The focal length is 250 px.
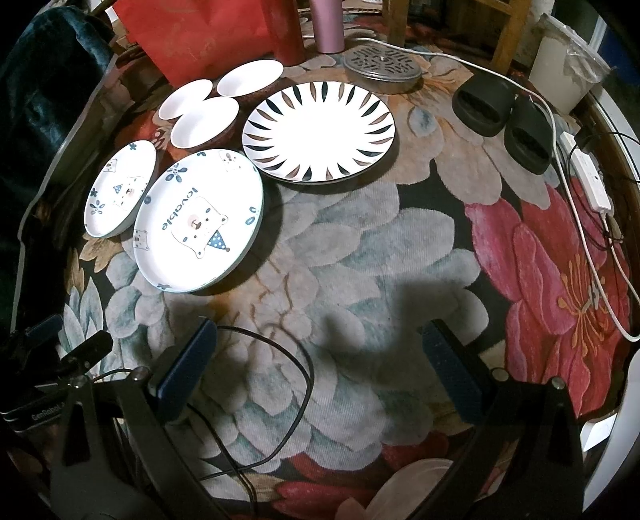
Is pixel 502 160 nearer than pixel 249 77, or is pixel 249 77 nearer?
pixel 502 160

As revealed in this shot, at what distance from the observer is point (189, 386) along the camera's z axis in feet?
0.247

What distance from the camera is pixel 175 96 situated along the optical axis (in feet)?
1.096

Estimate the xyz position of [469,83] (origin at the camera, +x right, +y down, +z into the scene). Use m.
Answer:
(0.266, -0.298, 0.283)

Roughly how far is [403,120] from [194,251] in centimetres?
33.8

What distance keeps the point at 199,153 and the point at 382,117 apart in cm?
24.7

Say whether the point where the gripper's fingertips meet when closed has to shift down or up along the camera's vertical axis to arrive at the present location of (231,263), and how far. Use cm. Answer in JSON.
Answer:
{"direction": "up", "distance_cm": 2.8}

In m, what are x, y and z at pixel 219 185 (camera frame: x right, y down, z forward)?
(-0.125, -0.090, 0.292)

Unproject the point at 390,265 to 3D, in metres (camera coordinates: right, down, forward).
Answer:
(0.078, 0.010, 0.248)

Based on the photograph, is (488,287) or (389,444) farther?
(488,287)

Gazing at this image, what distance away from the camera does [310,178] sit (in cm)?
27.7

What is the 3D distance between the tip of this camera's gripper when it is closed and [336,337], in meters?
0.114

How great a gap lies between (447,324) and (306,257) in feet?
0.548

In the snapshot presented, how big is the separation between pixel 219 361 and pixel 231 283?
0.089 meters

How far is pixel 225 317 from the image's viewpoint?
249 mm

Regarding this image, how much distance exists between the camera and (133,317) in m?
0.258

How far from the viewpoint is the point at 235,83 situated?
0.334m

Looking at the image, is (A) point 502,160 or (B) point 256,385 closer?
(B) point 256,385

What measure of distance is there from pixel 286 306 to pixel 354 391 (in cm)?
11.2

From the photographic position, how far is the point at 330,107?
1.048 ft

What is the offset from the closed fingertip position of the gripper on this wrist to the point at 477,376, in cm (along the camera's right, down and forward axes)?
(5.3, 0.4, -6.7)

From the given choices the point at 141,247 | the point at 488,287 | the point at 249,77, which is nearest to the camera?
the point at 488,287

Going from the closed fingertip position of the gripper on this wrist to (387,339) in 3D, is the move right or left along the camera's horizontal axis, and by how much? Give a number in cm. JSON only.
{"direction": "right", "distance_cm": 7.0}

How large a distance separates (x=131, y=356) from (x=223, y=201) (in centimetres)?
24.9

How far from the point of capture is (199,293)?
0.855 ft

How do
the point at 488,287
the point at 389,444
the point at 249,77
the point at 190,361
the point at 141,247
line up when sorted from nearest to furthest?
1. the point at 190,361
2. the point at 389,444
3. the point at 488,287
4. the point at 141,247
5. the point at 249,77

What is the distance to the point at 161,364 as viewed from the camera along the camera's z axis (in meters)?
0.069
